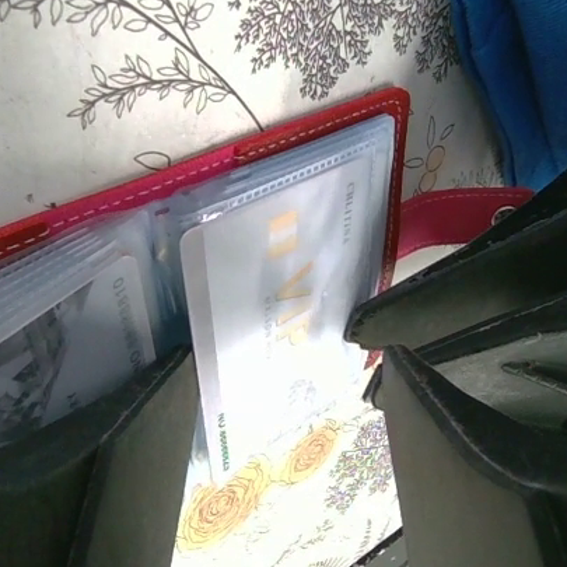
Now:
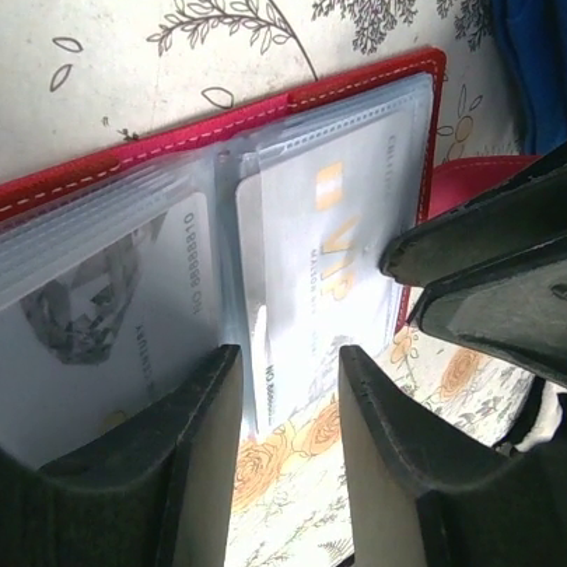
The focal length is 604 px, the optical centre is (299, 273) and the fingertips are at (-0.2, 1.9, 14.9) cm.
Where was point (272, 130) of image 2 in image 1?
[215, 186]
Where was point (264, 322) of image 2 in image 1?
[214, 371]
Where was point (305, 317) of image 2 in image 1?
[260, 362]
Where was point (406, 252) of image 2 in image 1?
[366, 322]
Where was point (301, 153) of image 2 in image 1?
[249, 205]
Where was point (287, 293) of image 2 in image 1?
[239, 341]
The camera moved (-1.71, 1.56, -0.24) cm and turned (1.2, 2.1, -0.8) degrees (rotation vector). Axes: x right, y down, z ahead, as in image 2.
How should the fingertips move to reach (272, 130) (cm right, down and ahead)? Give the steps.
In image 1: (215, 186)
Lens distortion: small
Corrected for the turn = (215, 186) rotated by (-1.2, -2.1, 0.8) degrees = (194, 197)
Disparity in x = 194 − 272 = -78 px
Pixels from centre = 194 − 299 = -105 px
Depth = (focal length × move right − pixels from centre × move ahead) ÷ disparity = (604 × (-1.71) − (-105) × (-0.24)) ÷ (-78) = (-1032.84 − 25.2) ÷ (-78) = -1058.04 ÷ (-78) = 13.6 cm
Right of the camera = (x − centre x) × depth ÷ focal length = (272 − 299) × 13.6 ÷ 604 = -0.6 cm
Down from the camera = (y − centre y) × depth ÷ focal length = (130 − 273) × 13.6 ÷ 604 = -3.2 cm
From the fingertips = (right, down, depth) − fingertips = (-0.6, -3.2, 13.6) − (-0.2, 1.9, 14.9) = (-0.4, -5.1, -1.3) cm
Is that point where the fingertips would close? no
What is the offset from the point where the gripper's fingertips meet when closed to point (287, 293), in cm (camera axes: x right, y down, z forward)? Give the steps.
In image 1: (239, 341)
Lens distortion: small
Corrected for the turn = (239, 341) rotated by (-1.2, -2.1, 0.8) degrees = (215, 353)
Disparity in x = 215 − 287 = -72 px
Pixels from centre = 215 − 299 = -84 px
Depth = (focal length × move right − pixels from centre × move ahead) ÷ disparity = (604 × (-1.71) − (-84) × (-0.24)) ÷ (-72) = (-1032.84 − 20.16) ÷ (-72) = -1053 ÷ (-72) = 14.6 cm
Right of the camera = (x − centre x) × depth ÷ focal length = (287 − 299) × 14.6 ÷ 604 = -0.3 cm
Down from the camera = (y − centre y) × depth ÷ focal length = (293 − 273) × 14.6 ÷ 604 = 0.5 cm
From the fingertips = (right, down, depth) − fingertips = (-0.3, 0.5, 14.6) − (-0.2, 1.9, 14.9) = (-0.1, -1.4, -0.3) cm
Is that point where the fingertips would close? maybe
